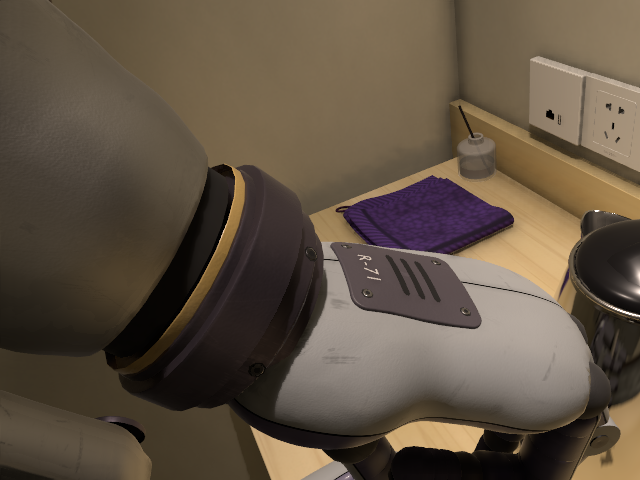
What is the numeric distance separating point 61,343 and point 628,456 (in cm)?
36.7

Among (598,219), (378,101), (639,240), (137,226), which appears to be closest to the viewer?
(137,226)

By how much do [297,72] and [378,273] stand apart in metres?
0.662

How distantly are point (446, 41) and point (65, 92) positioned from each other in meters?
0.816

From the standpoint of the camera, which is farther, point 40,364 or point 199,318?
point 40,364

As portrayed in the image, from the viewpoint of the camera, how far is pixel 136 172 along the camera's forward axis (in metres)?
0.111

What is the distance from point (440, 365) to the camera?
0.150 metres

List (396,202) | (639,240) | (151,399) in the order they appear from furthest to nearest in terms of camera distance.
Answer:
1. (396,202)
2. (639,240)
3. (151,399)

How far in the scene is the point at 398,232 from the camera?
0.736 m

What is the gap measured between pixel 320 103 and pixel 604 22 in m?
0.367

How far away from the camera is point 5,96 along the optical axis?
0.322ft

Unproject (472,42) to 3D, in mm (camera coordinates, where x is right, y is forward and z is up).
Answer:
(215, 813, 279)

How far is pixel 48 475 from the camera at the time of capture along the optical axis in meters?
0.361

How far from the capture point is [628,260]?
13.34 inches

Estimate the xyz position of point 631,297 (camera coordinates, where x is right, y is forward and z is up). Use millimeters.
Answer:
(177, 328, -33)

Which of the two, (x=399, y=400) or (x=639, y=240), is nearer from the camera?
(x=399, y=400)

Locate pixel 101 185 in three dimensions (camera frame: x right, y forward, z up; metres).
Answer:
(-0.040, 0.106, 0.010)

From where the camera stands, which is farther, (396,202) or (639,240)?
(396,202)

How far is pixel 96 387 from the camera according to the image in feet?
2.935

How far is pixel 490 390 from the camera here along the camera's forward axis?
0.506 ft

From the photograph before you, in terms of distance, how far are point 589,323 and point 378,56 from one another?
0.562m

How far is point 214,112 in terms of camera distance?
759mm

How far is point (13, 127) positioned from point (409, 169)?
85.7cm
